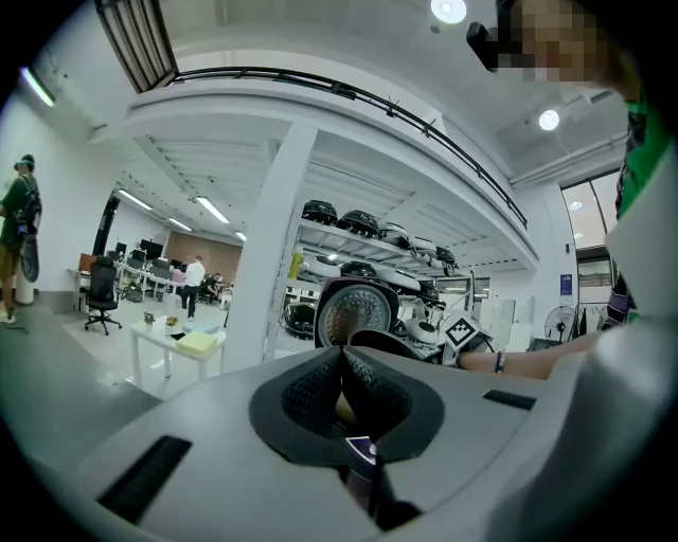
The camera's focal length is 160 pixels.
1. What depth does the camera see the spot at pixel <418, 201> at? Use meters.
1.96m
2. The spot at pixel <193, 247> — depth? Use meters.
5.19m
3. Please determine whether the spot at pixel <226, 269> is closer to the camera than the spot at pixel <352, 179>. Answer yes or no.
No
